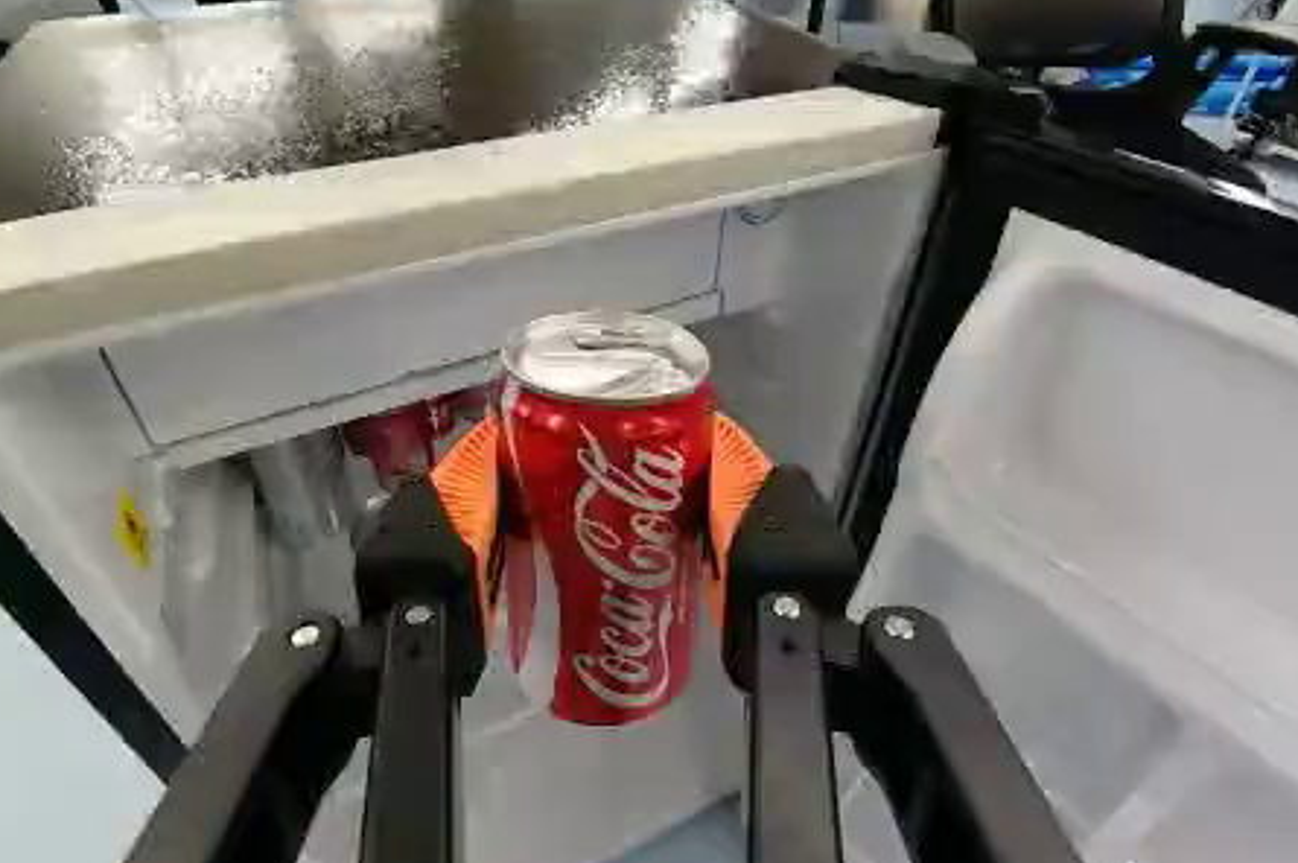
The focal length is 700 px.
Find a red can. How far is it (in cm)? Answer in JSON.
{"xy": [608, 400], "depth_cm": 16.1}
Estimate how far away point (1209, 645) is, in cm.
28.7
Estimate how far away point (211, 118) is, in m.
0.312
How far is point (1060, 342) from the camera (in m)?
0.312
